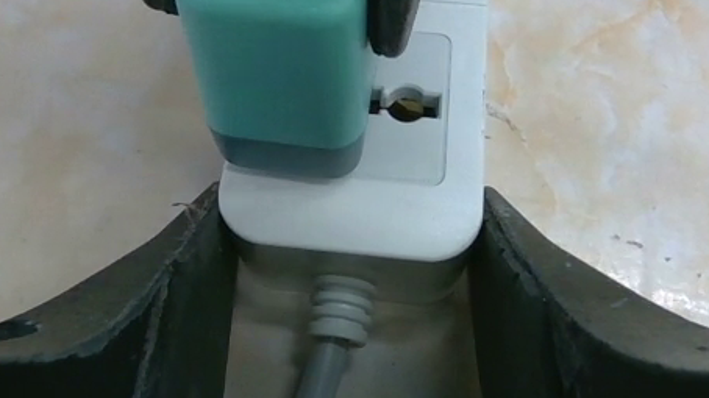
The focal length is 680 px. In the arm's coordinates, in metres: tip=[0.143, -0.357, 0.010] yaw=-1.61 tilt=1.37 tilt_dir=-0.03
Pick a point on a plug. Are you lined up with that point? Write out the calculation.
Plug: at (280, 38)
Where the gripper would land if it went straight down: (353, 201)
Offset right in the picture ~ -0.006 m
Offset up in the picture ~ -0.005 m, ignoring height (the point only appears above the landing spot because of the viewpoint)
Picture right, in the arm's axes = (cos(yaw), sin(yaw)) = (cos(-1.61), sin(-1.61)) = (-0.039, -0.999)
Picture up, in the arm's axes = (-sin(yaw), cos(yaw)) = (0.999, -0.039)
Move = offset right * picture right + offset up * picture up = -0.006 * (-0.039, -0.999) + (-0.005) * (0.999, -0.039) = (-0.005, 0.006) m
New position = tip + move = (0.143, -0.357) + (-0.005, 0.006) = (0.138, -0.351) m
Distance to move = sqrt((-0.005)**2 + 0.006**2) = 0.008 m
Lined up (within 0.02 m)? 0.008 < 0.02, so yes
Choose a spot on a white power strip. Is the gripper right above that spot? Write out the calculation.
White power strip: at (416, 192)
Where the gripper would land if it went straight down: (353, 201)
Offset right in the picture ~ 0.013 m
Offset up in the picture ~ -0.009 m
Picture right, in the arm's axes = (cos(yaw), sin(yaw)) = (cos(-1.61), sin(-1.61)) = (-0.039, -0.999)
Picture up, in the arm's axes = (-sin(yaw), cos(yaw)) = (0.999, -0.039)
Move = offset right * picture right + offset up * picture up = 0.013 * (-0.039, -0.999) + (-0.009) * (0.999, -0.039) = (-0.009, -0.013) m
New position = tip + move = (0.143, -0.357) + (-0.009, -0.013) = (0.134, -0.370) m
Distance to move = sqrt((-0.009)**2 + (-0.013)**2) = 0.016 m
Lined up (within 0.02 m)? 0.016 < 0.02, so yes
